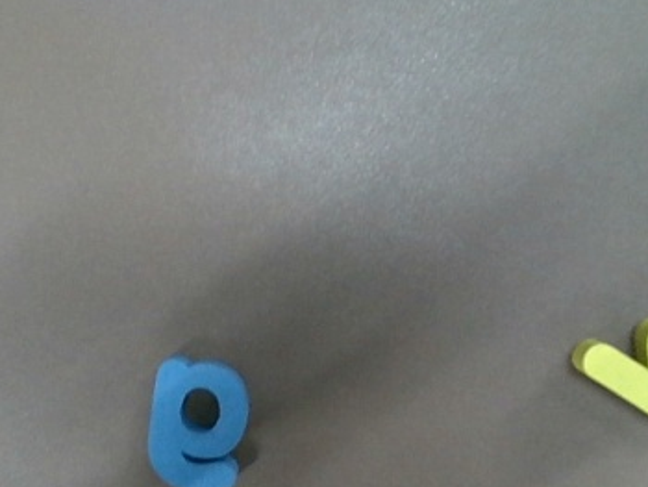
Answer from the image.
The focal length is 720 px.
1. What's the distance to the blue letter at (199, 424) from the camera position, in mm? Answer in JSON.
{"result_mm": 176}
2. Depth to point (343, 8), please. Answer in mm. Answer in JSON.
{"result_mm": 176}
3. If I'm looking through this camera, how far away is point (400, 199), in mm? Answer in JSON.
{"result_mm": 178}
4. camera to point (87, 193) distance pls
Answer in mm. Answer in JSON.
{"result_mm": 176}
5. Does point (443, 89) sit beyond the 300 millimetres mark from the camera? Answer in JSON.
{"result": false}
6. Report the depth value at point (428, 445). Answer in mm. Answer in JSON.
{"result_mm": 179}
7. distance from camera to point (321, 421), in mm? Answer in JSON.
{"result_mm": 179}
